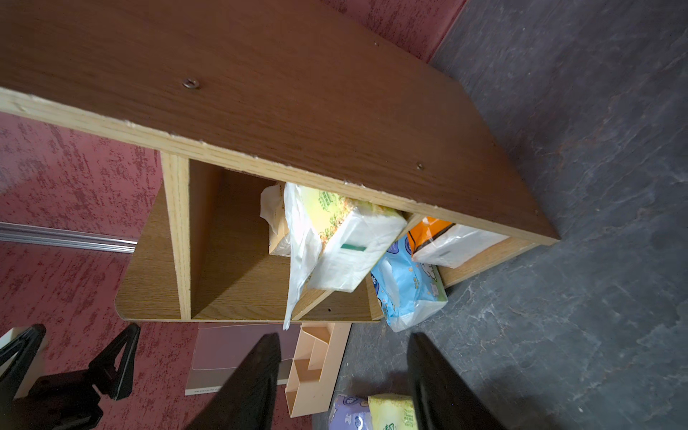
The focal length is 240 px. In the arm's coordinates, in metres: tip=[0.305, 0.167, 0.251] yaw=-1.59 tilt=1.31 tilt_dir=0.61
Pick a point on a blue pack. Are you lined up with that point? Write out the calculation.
Blue pack: at (406, 290)
Going straight down, the gripper lands at: (627, 341)
Gap right in the image ≈ -0.171 m
Gap up in the image ≈ 0.051 m
Image right, in the arm's axes = (cos(yaw), sin(yaw)) = (cos(-1.59), sin(-1.59)) = (-0.019, -1.000)
Image up, in the arm's axes = (-sin(yaw), cos(yaw)) = (1.000, -0.019)
Move = gap right × image right + gap up × image up = -0.171 × (-0.019, -1.000) + 0.051 × (1.000, -0.019) = (0.054, 0.170) m
Target = tip + move = (0.305, 0.167) + (0.054, 0.170) = (0.359, 0.337) m
Distance to move = √(0.054² + 0.170²) = 0.178 m
Lined up (within 0.02 m)? 0.178 ≥ 0.02, so no
